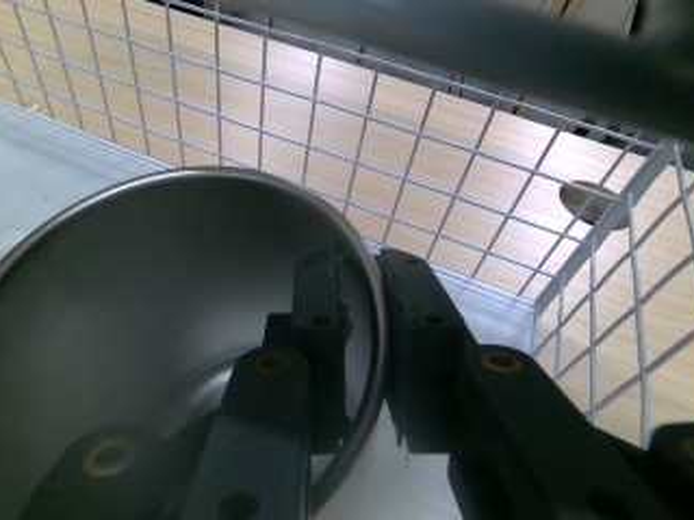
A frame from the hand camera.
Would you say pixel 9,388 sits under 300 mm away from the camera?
yes
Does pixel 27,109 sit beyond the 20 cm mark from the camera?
yes
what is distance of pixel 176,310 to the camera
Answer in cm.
about 16.8 cm
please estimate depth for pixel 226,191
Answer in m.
about 0.146 m
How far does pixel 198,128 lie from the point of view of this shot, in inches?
about 12.8 in
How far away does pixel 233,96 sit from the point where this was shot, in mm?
about 361 mm
